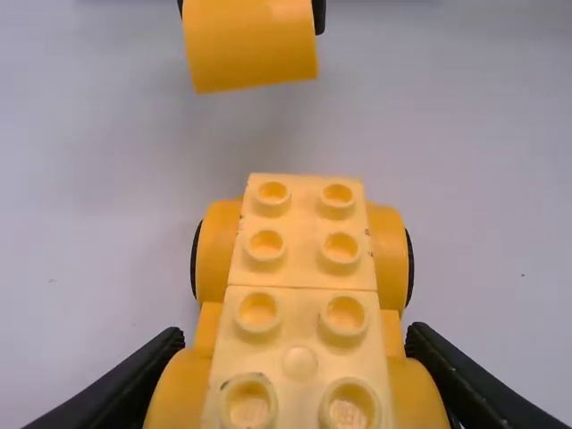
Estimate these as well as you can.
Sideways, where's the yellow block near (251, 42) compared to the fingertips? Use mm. 11 mm to the left or so.
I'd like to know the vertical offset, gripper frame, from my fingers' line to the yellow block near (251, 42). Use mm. Just 74 mm up.
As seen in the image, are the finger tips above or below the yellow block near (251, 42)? The finger tips appear below the yellow block near (251, 42) in the image.
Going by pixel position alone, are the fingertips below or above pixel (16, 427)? The fingertips appear above pixel (16, 427) in the image.
